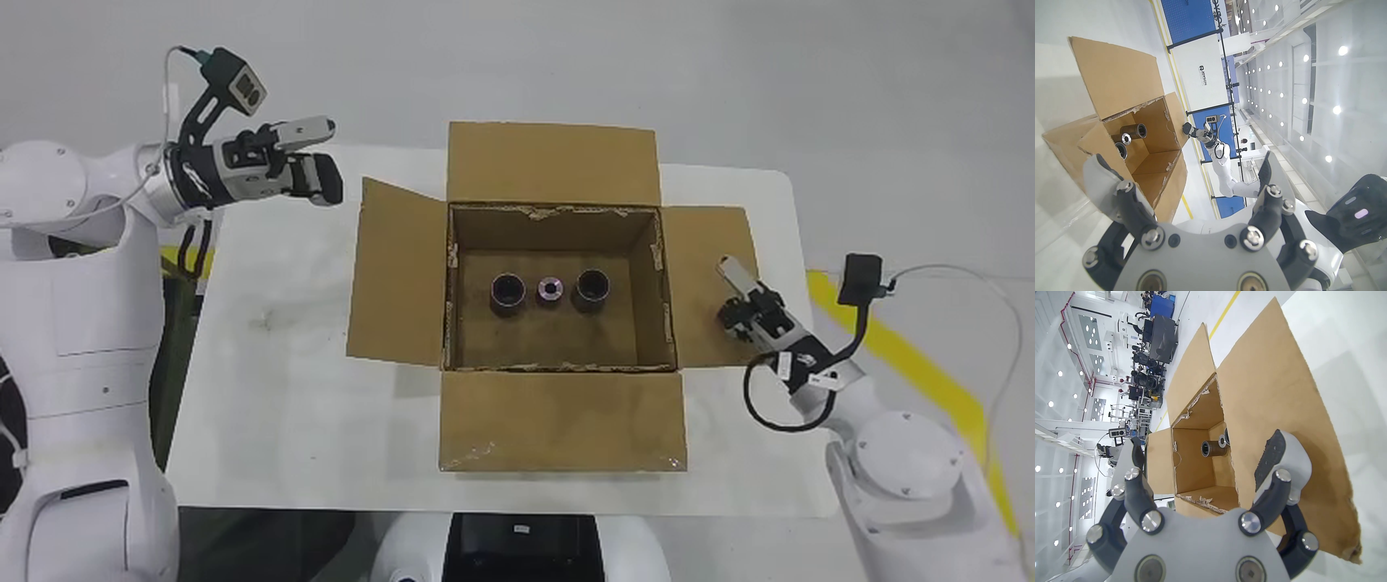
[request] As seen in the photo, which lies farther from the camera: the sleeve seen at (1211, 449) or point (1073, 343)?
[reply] point (1073, 343)
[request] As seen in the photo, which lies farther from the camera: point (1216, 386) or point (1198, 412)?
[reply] point (1198, 412)
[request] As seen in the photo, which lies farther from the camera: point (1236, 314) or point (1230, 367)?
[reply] point (1236, 314)
